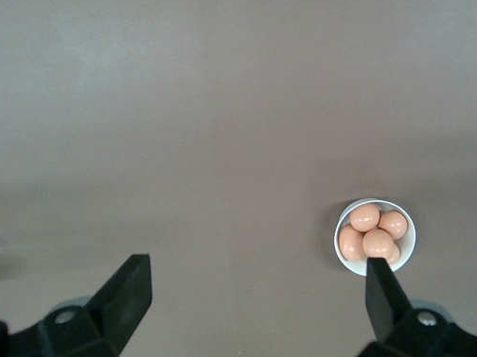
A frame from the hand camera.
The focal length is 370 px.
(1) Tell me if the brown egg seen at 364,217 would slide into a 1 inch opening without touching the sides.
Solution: No.
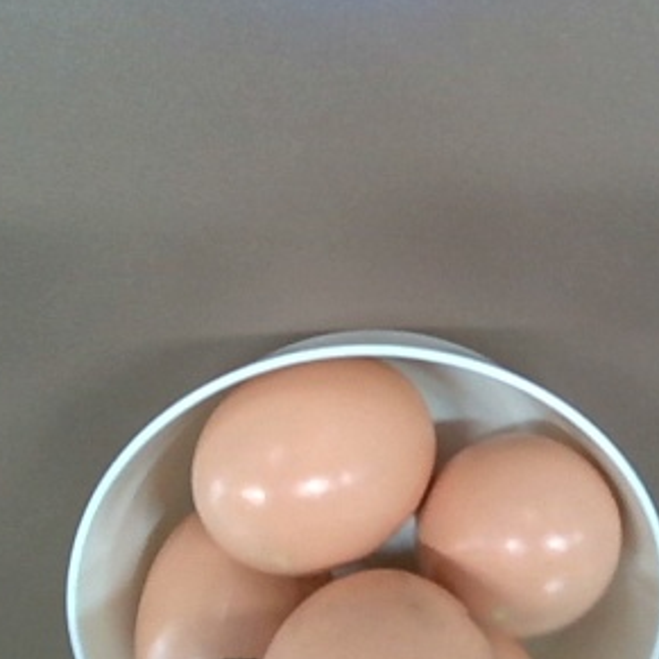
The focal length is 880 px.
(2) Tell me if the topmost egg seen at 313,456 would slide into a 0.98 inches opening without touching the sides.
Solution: No.
